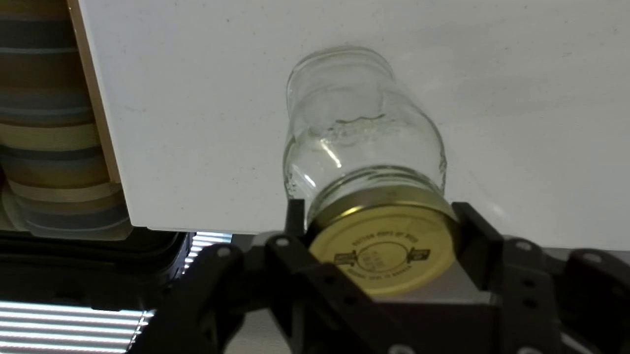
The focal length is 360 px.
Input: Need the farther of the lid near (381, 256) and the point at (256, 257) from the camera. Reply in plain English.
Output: Comparing the lid near (381, 256) with the point at (256, 257), the object at greater depth is the lid near (381, 256).
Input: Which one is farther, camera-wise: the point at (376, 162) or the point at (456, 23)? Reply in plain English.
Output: Measured from the camera, the farther of the point at (376, 162) and the point at (456, 23) is the point at (456, 23).
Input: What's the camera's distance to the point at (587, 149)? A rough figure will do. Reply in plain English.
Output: The distance from the camera to the point at (587, 149) is 0.33 m.
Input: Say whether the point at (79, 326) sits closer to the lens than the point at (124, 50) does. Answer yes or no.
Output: No.
